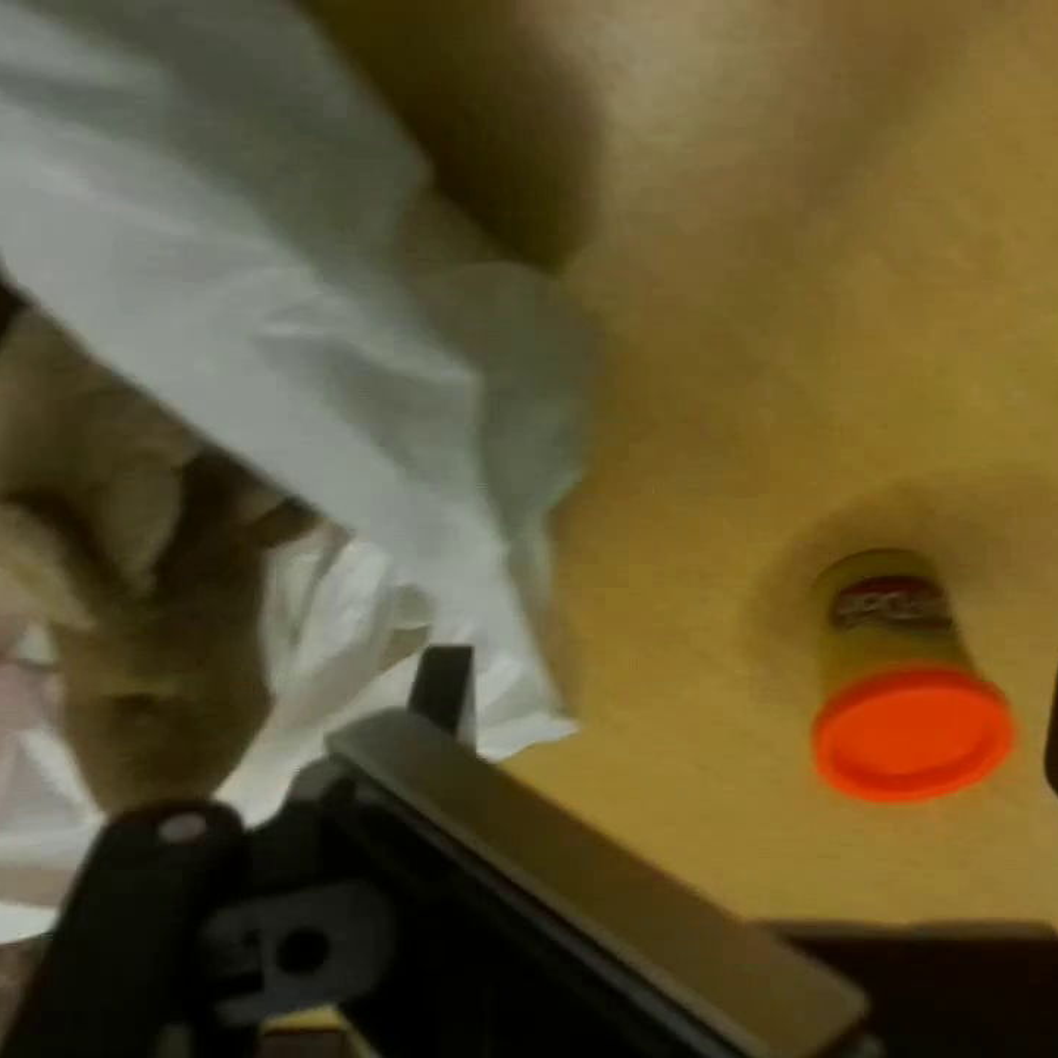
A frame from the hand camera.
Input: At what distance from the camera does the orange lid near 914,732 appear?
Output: 10.8 in
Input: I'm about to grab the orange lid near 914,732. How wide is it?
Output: 1.9 in
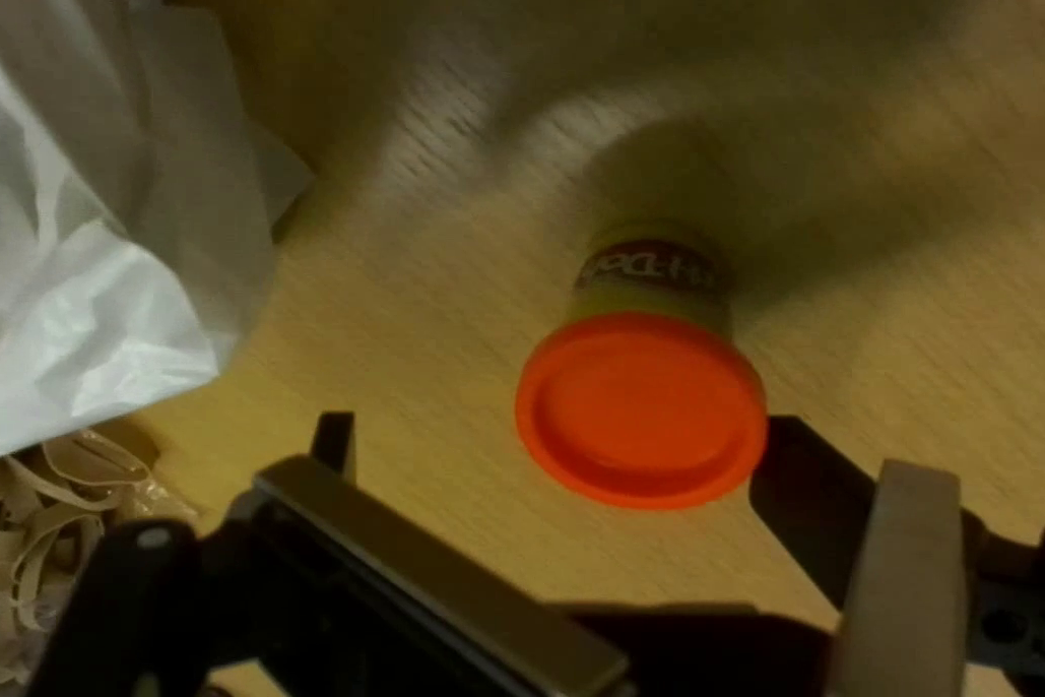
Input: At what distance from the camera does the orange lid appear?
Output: 5.8 in
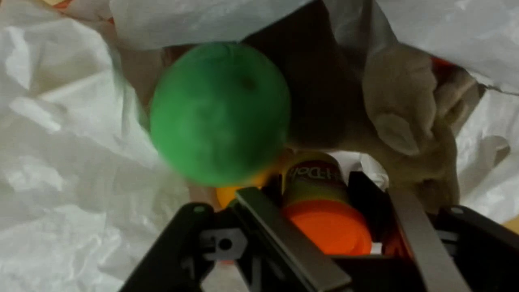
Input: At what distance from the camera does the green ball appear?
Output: 5.8 in
